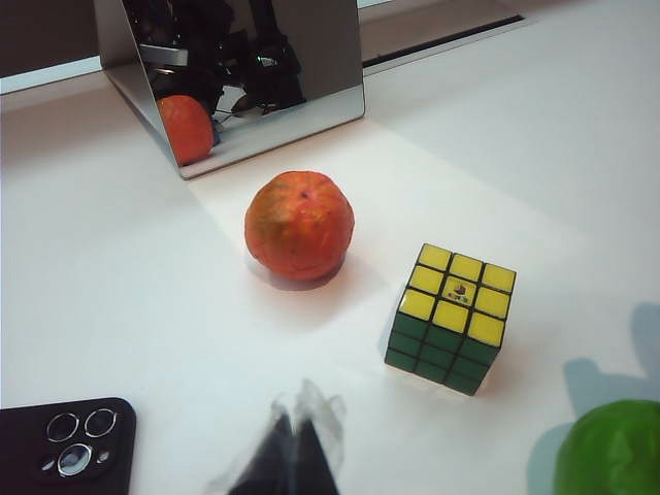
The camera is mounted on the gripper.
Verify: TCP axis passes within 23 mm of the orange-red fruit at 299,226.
no
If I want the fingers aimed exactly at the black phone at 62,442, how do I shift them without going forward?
left 137 mm, then down 129 mm
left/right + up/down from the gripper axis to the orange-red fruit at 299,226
left 17 mm, then down 48 mm
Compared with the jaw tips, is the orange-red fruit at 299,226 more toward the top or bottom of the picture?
top
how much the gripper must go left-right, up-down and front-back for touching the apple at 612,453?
right 141 mm, then down 118 mm, then forward 88 mm
